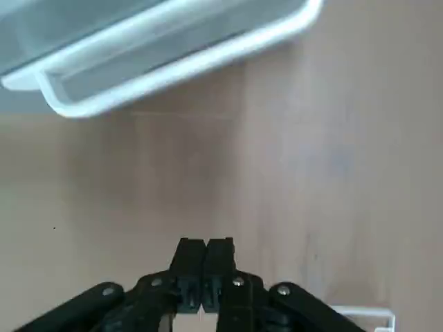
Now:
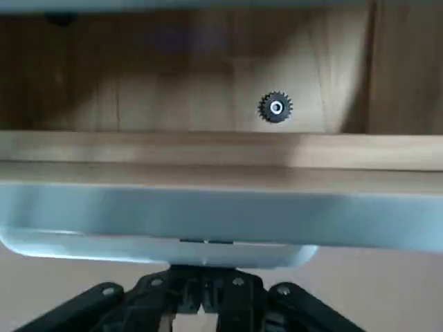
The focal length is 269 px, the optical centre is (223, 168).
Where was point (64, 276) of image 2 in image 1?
[117, 226]
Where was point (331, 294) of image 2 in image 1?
[370, 148]
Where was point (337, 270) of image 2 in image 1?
[367, 121]
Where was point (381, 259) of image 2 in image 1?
[407, 92]
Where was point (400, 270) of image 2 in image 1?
[430, 96]
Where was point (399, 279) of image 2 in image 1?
[433, 105]
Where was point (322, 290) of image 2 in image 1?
[360, 146]
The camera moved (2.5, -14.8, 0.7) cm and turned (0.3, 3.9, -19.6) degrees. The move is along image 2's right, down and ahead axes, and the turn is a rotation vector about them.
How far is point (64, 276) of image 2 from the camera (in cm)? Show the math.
Match in image 1: (117, 226)
Lens distortion: small
Without the rotation = (117, 226) rotated by (-0.3, -3.9, 19.6) degrees = (81, 186)
Parallax in y = 186 − 276 = -90 px
Pixels from centre = 186 − 168 = 18 px
Depth = (focal length × move down − pixels from centre × move ahead) ÷ parallax = (269 × (-14.8) − 18 × 0.7) ÷ (-90) = (-3981.2 − 12.6) ÷ (-90) = -3993.8 ÷ (-90) = 44.4 cm
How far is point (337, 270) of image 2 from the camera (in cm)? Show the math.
Match in image 1: (367, 121)
Lens distortion: small
Without the rotation = (367, 121) rotated by (-0.3, -3.9, 19.6) degrees = (351, 170)
Parallax in y = 170 − 270 = -100 px
Pixels from centre = 170 − 168 = 2 px
Depth = (focal length × move down − pixels from centre × move ahead) ÷ parallax = (269 × (-14.8) − 2 × 0.7) ÷ (-100) = (-3981.2 − 1.4) ÷ (-100) = -3982.6 ÷ (-100) = 39.8 cm
